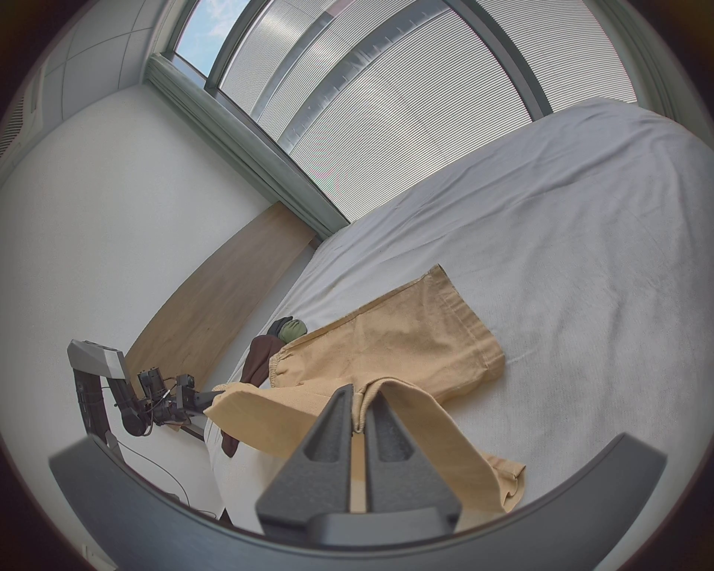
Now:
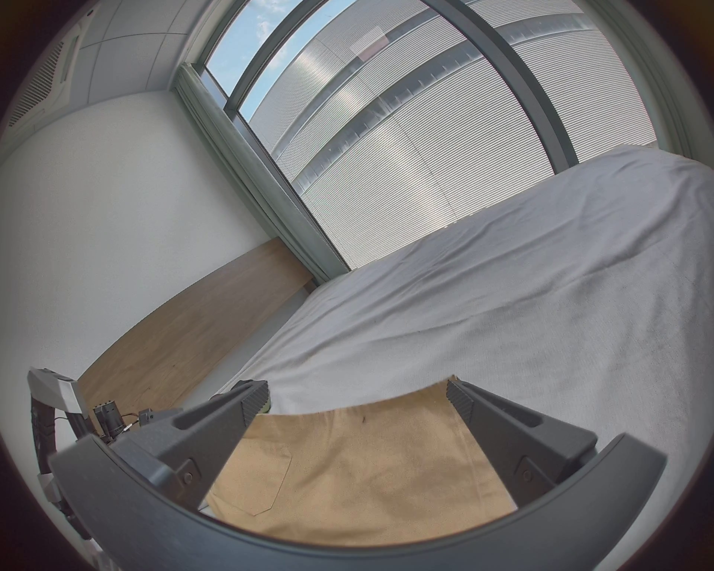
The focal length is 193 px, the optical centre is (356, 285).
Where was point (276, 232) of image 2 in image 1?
[277, 197]
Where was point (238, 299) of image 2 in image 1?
[254, 262]
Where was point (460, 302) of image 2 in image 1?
[442, 226]
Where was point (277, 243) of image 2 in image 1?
[280, 207]
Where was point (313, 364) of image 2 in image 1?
[336, 291]
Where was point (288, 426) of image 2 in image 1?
[330, 325]
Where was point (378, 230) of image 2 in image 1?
[372, 182]
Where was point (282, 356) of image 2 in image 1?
[306, 296]
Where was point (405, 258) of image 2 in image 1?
[399, 203]
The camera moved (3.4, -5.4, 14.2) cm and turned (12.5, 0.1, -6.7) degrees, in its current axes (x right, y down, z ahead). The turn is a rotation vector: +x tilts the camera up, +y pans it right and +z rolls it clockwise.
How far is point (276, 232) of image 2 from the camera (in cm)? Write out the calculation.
Same point in image 1: (277, 197)
Lens distortion: too large to triangulate
Estimated depth ≈ 126.0 cm
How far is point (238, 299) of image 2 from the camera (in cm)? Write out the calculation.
Same point in image 1: (254, 262)
Lens distortion: too large to triangulate
Estimated depth ≈ 95.3 cm
